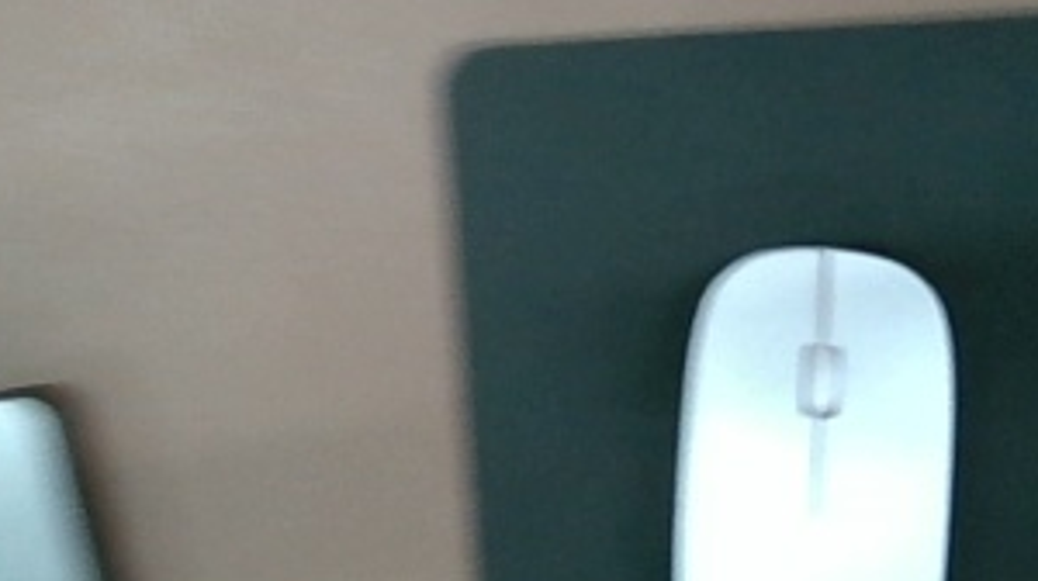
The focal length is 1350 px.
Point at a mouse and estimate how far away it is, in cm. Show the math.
Pixel: (818, 364)
Edges: (676, 482), (949, 495)
Size in the image = sqrt((949 - 676)^2 + (495 - 482)^2) = 273 px
True size: about 5.8 cm
Distance from the camera = focal length * true size / size in the image = 1350 * 5.8 / 273 = 28.7 cm
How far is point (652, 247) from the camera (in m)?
0.309
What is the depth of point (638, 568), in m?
0.319
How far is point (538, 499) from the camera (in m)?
0.320
